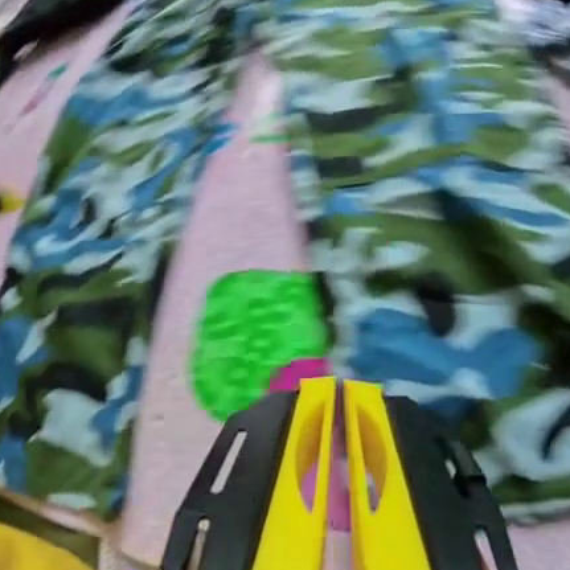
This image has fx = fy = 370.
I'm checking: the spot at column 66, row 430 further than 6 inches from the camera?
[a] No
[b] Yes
b
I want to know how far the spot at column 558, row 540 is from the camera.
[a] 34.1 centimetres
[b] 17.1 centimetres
b
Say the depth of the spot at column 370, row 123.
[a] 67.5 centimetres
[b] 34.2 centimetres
b
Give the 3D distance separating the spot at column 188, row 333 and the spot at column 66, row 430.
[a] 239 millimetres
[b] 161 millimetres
b
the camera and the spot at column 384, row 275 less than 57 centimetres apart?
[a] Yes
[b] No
a
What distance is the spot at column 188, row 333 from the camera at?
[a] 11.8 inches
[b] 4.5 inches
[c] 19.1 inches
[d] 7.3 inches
a
